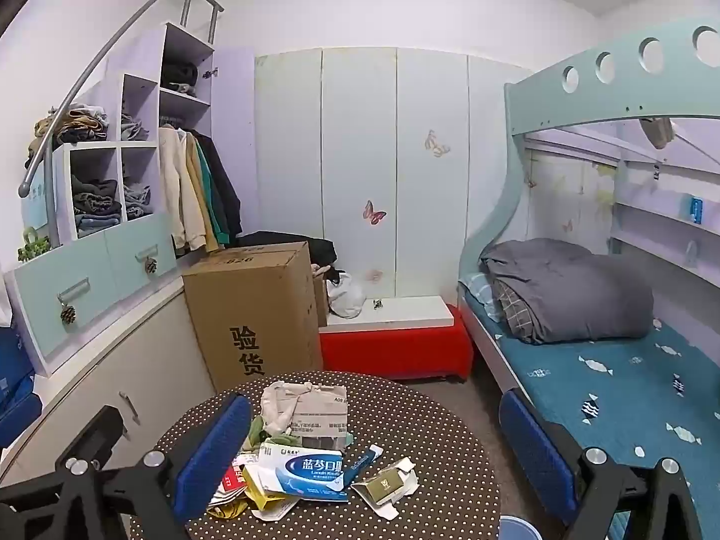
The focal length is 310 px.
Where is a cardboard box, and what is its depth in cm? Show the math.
Position in the image: (322, 303)
Edges: (318, 276), (324, 326)
Span in pixels = √((324 − 318)² + (326 − 276)²) = 50 px
True span ≈ 25.1 cm
Distance = focal length × true span / span in pixels = 310 × 25.1 / 50 = 155.6 cm
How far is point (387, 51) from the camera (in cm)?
125.3
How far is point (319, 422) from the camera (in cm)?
43.6
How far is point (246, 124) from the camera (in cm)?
132.8
